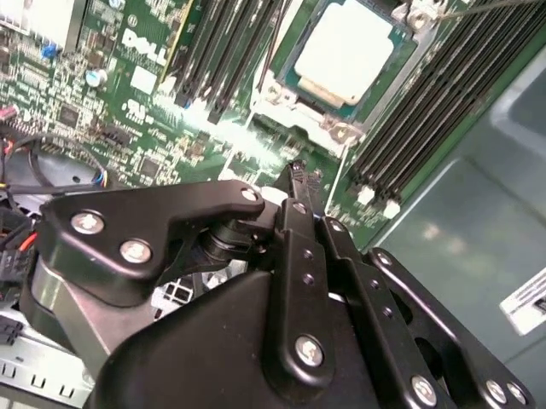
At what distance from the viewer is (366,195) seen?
8.28 inches

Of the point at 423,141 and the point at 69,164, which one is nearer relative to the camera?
the point at 423,141

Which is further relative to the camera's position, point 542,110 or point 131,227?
point 542,110

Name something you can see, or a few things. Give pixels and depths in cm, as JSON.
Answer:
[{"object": "cover", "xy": [281, 96], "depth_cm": 19.7}]

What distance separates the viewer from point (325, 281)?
0.09m

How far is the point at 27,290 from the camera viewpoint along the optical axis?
76 mm

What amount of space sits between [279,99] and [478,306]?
14.5 cm

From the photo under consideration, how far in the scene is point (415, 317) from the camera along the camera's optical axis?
0.352 ft

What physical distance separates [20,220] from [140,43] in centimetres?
12.5

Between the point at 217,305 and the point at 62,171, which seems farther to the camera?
the point at 62,171

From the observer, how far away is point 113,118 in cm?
21.4

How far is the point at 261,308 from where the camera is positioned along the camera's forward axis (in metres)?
0.08

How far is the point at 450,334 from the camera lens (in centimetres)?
9.8

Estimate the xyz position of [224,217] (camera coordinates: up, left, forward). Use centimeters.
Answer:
(-0.5, 1.5, 10.6)

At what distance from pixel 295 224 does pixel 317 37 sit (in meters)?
0.11

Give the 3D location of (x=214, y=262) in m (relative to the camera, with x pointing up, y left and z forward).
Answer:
(-0.020, 0.019, 0.112)

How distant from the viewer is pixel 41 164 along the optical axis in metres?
0.25

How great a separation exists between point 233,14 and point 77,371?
235mm
